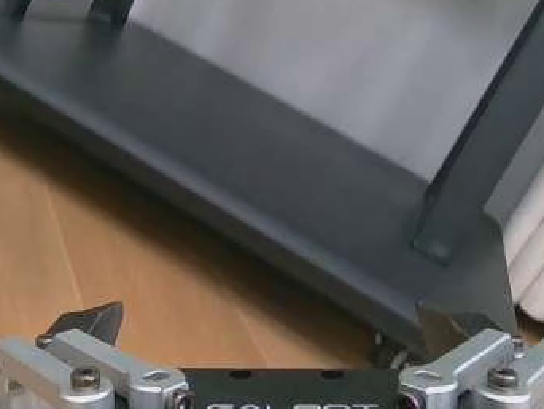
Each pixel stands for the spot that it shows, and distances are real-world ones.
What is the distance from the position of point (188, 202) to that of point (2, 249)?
0.146 metres

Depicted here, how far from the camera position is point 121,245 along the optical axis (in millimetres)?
528

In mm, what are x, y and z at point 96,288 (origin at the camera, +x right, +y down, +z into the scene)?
(-131, 62, 460)

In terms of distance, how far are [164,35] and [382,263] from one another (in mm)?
603

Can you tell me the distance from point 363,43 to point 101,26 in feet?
1.204

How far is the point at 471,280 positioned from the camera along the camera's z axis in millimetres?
577

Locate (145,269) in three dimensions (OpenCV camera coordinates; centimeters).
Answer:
(-10.5, 5.4, 51.4)

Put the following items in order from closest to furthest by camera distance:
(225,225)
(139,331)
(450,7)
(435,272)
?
1. (139,331)
2. (225,225)
3. (435,272)
4. (450,7)

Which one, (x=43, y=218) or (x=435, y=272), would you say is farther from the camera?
(x=435, y=272)

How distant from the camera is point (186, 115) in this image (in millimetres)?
641

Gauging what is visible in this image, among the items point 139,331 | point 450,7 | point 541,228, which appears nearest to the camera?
point 139,331

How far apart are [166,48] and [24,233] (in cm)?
46.0

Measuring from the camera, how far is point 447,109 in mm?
883

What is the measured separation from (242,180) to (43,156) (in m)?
0.209

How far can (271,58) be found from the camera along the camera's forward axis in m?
0.929

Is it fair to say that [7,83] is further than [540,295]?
No

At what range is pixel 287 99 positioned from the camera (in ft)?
3.077

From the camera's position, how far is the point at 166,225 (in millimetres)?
595

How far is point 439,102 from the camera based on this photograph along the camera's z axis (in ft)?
2.899

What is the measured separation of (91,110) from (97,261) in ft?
0.447

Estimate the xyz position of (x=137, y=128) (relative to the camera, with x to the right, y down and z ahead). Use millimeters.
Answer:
(-119, -68, 544)

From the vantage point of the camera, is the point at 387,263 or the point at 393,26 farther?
the point at 393,26

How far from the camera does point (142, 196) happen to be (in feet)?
2.059
